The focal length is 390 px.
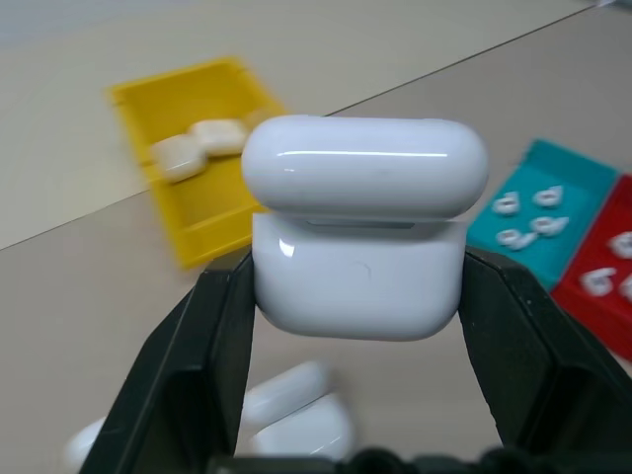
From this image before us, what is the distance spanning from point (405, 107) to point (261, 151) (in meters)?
0.380

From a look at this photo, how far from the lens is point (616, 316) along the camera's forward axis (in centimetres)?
23.7

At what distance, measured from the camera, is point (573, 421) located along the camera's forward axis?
62 mm

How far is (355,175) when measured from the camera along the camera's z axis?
0.071 m

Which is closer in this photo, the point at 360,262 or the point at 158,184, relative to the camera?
the point at 360,262

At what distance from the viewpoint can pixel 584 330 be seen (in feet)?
0.210

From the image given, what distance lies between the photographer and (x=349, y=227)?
0.084 metres

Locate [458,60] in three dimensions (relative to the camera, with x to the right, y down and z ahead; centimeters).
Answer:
(17.6, -22.0, 47.5)

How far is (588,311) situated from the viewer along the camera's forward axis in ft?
0.817

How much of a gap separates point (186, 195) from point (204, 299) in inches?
11.10

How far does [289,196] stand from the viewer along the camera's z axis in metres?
0.074

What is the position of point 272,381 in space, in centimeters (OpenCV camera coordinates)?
(-2.4, 7.8, 21.1)

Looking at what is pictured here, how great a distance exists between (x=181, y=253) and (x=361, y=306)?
21.3 centimetres

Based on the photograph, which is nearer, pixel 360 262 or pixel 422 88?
pixel 360 262

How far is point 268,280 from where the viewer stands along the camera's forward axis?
8.8 cm

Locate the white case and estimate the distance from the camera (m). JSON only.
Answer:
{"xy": [360, 232], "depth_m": 0.084}

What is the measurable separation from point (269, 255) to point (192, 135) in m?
0.306

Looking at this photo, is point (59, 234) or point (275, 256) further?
point (59, 234)
